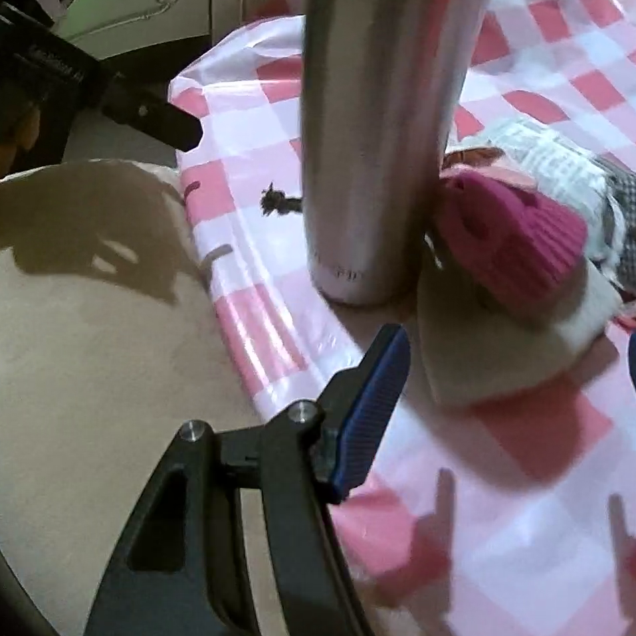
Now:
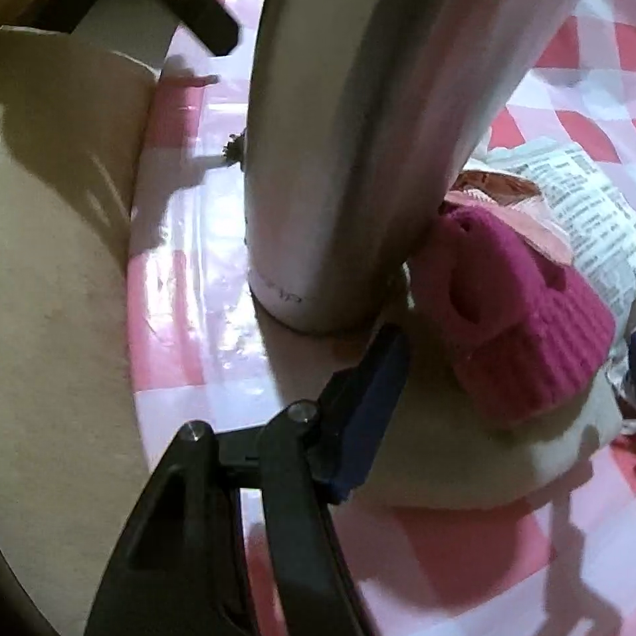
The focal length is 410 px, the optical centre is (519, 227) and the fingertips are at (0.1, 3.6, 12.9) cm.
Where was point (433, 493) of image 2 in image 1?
[496, 383]
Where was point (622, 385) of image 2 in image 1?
[617, 280]
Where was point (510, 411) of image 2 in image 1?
[529, 298]
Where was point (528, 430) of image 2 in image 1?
[549, 314]
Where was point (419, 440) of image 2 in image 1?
[474, 350]
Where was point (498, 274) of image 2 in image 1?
[490, 207]
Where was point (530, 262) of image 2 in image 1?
[509, 194]
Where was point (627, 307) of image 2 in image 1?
[598, 218]
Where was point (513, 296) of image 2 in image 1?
[504, 217]
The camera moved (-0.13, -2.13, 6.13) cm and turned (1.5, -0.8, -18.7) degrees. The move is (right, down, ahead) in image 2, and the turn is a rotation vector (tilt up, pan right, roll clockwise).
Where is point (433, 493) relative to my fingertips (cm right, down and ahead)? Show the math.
Same point in image 1: (496, 383)
Lens distortion: too large to triangulate
Depth by eye ≈ 11.8 cm
Right of the camera ≈ -3.0 cm
Down from the camera ≈ 9.2 cm
From the fingertips = (right, down, depth) - fingertips = (-3.0, 9.2, 11.8) - (0.1, 3.6, 12.9) = (-3.1, 5.6, -1.1) cm
Between the fingers? no
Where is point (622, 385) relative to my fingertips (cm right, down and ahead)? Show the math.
Same point in image 1: (617, 280)
Lens distortion: too large to triangulate
Depth by eye ≈ 18.5 cm
Right of the camera ≈ 5.0 cm
Down from the camera ≈ 7.7 cm
From the fingertips = (right, down, depth) - fingertips = (5.0, 7.7, 18.5) - (0.1, 3.6, 12.9) = (4.9, 4.1, 5.6) cm
Between the fingers? no
